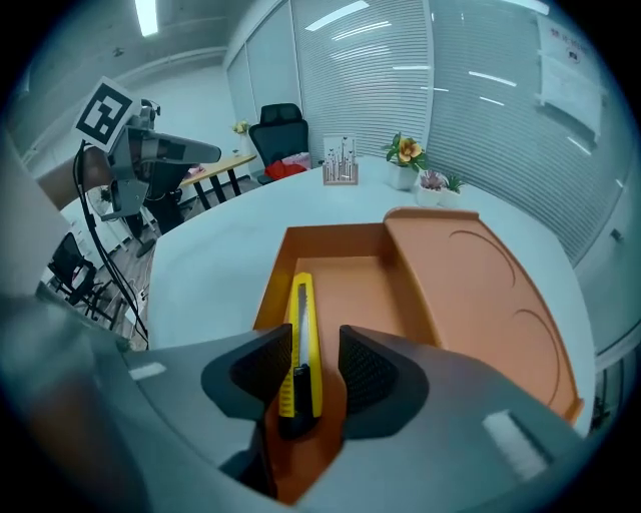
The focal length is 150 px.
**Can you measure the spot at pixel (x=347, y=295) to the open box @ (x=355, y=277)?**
Approx. 27 mm.

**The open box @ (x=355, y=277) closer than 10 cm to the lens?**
No.

